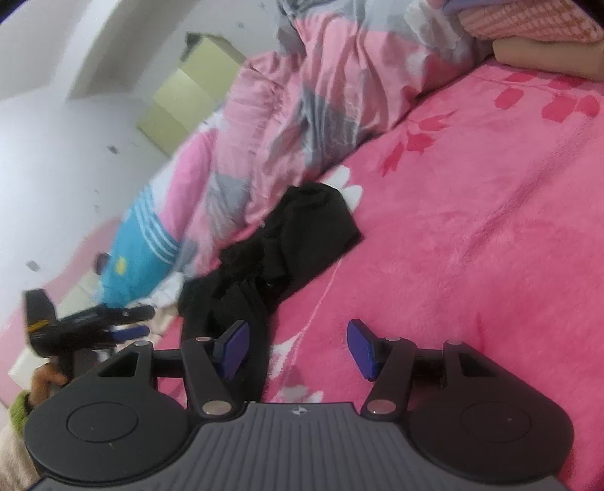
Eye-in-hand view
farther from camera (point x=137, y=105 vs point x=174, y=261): point x=137, y=105
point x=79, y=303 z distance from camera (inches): 42.0
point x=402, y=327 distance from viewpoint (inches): 5.0
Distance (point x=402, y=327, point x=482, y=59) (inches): 18.0
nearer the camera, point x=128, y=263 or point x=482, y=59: point x=482, y=59
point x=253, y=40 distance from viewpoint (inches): 72.8
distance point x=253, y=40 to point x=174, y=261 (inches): 85.4
